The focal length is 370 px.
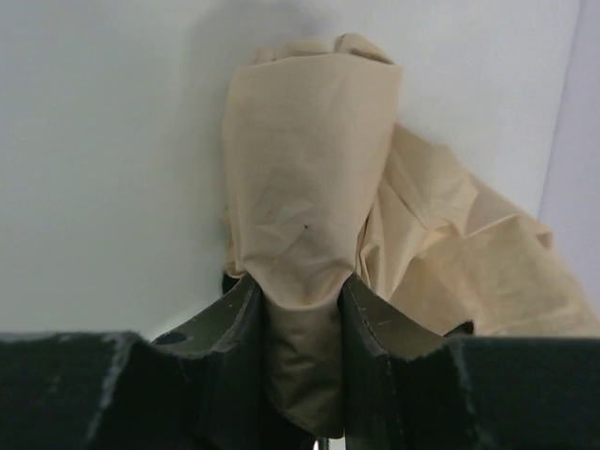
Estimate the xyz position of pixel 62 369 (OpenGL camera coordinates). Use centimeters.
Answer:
(-2.0, -1.2, -3.1)

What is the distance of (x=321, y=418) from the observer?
10.6 cm

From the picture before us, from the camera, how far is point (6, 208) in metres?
0.111

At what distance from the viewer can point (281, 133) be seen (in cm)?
12.0

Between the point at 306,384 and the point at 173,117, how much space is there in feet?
0.352

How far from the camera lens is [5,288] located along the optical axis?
11.6 cm

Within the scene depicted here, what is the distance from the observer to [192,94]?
144 millimetres

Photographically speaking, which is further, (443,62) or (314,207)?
(443,62)

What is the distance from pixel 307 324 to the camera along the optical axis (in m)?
0.106

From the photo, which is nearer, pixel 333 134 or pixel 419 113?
pixel 333 134

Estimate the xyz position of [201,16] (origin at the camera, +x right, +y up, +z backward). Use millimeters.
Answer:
(-38, 80, -139)

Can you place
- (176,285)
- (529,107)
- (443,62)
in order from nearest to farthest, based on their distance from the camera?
1. (176,285)
2. (443,62)
3. (529,107)

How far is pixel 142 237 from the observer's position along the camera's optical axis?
14.4 cm

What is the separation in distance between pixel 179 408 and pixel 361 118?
0.105 meters

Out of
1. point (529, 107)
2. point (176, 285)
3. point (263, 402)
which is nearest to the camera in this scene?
point (263, 402)

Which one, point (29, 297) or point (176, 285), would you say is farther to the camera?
point (176, 285)

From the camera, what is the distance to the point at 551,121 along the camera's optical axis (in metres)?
0.476

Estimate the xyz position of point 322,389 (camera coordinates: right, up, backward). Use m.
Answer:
(0.007, -0.049, -0.108)

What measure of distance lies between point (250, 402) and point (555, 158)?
57.6cm

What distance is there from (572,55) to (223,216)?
49.5 centimetres

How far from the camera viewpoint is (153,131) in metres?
0.137

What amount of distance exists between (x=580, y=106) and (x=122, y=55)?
53.8cm

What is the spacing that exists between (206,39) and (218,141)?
0.040m
